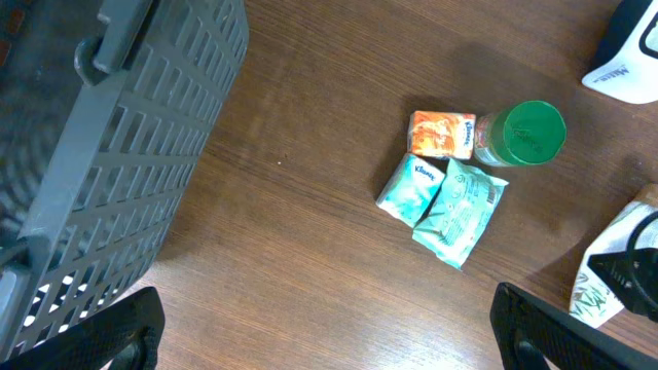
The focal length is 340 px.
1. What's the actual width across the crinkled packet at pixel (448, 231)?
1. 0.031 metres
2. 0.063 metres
2. 0.063 metres
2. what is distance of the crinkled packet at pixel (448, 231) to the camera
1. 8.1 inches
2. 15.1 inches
2. 15.1 inches
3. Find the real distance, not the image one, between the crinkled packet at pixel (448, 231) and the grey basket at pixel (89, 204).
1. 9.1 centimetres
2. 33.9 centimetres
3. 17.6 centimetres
2. 33.9 centimetres
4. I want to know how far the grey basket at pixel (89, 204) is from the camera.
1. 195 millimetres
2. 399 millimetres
1. 195 millimetres
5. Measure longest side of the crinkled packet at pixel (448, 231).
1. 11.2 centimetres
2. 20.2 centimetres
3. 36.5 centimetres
1. 11.2 centimetres
